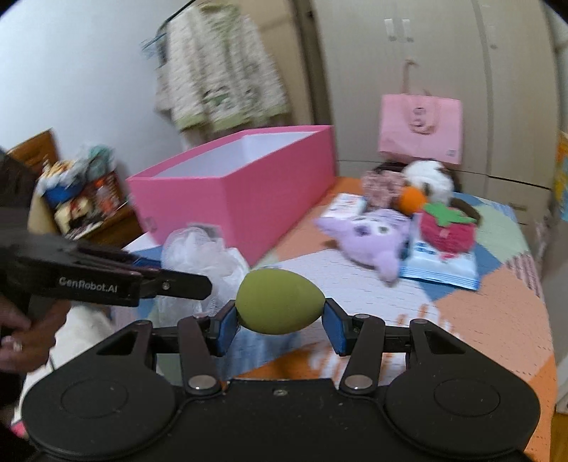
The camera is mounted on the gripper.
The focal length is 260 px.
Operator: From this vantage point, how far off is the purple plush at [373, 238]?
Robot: 9.9 inches
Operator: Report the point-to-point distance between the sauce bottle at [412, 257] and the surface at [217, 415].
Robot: sauce bottle not found
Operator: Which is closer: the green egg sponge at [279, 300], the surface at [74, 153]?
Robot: the green egg sponge at [279, 300]
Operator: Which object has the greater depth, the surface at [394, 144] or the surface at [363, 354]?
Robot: the surface at [394, 144]
